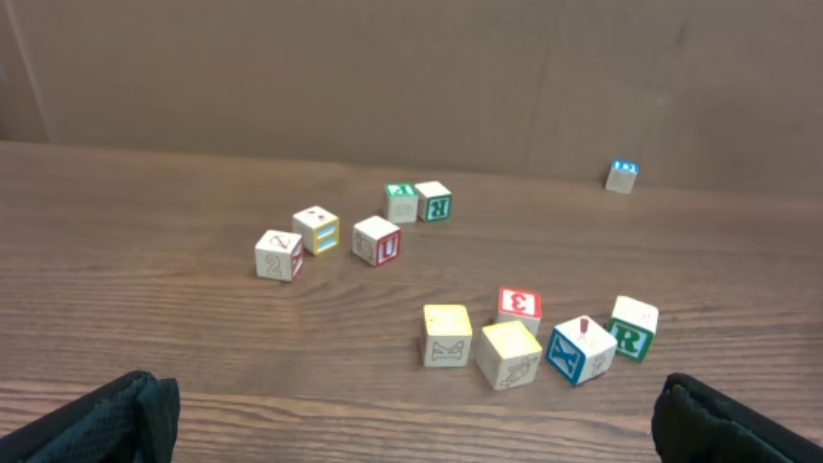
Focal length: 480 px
In the left-right direction, the wooden cube @ <509, 348> is displaced from the claw by 71 millimeters to the right.
The number block @ <582, 345> is located 254 millimeters from the end effector's fingertips.
The remaining forward travel before the fingers are even with the wooden cube @ <509, 348> is 172 millimeters.
